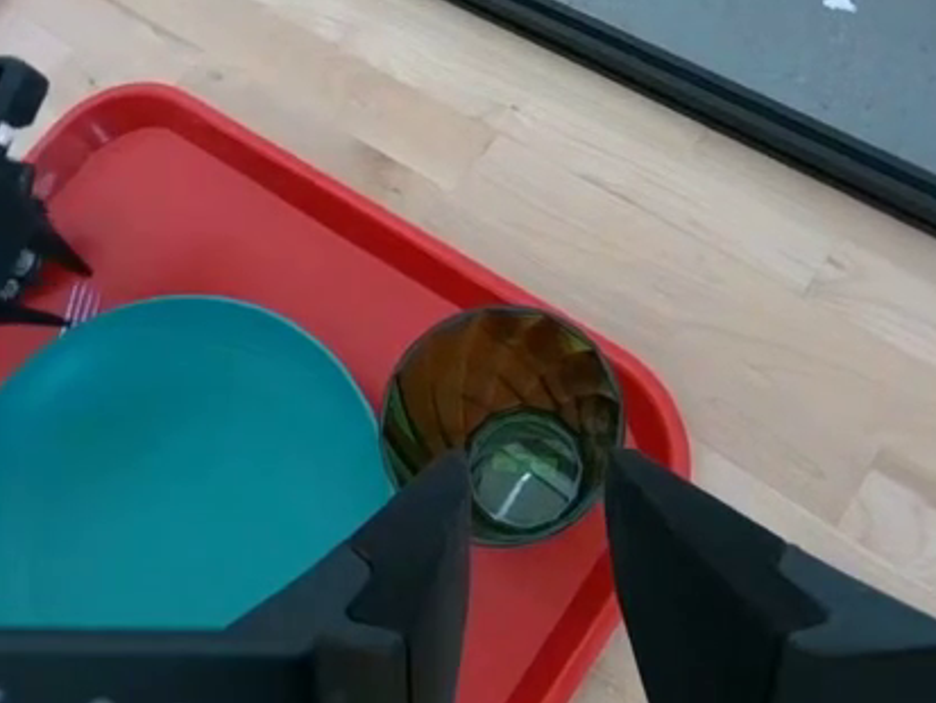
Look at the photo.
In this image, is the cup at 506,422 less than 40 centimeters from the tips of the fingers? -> yes
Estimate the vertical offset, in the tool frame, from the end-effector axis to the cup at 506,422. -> 10.0 centimeters down
